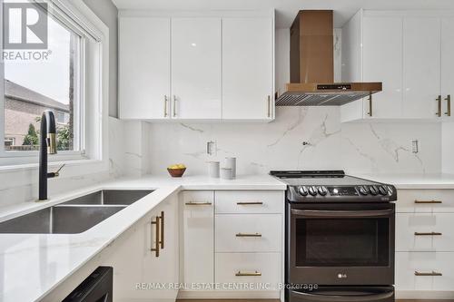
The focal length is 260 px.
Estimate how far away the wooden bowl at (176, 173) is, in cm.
228.1
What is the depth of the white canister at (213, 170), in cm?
227.0
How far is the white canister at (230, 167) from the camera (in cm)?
225.0
